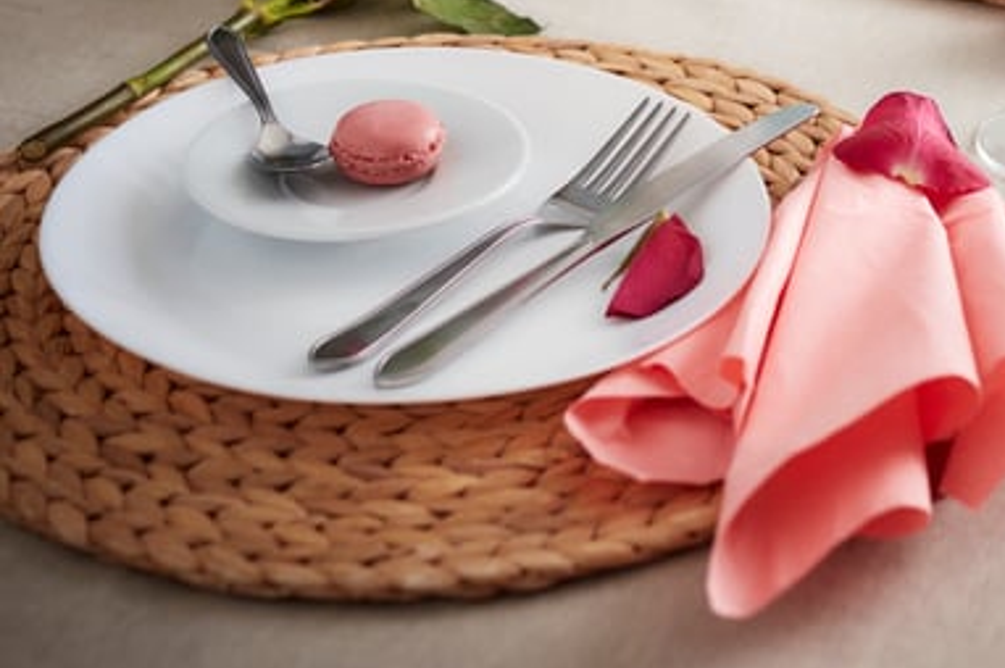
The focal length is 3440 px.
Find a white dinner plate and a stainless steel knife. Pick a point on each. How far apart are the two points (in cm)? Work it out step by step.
White dinner plate: at (319, 285), depth ≈ 114.8 cm
Stainless steel knife: at (590, 240), depth ≈ 115.8 cm
Offset across the image ≈ 9.1 cm
Depth offset = 115.8 − 114.8 = 1.0 cm
Distance = √(offset across the image² + depth offset²) = √(9.1² + 1.0²) = 9.2 cm
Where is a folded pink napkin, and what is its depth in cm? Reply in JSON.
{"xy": [861, 361], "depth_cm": 108.4}
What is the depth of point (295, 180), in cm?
119.0
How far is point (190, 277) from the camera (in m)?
1.146
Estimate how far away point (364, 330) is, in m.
1.109
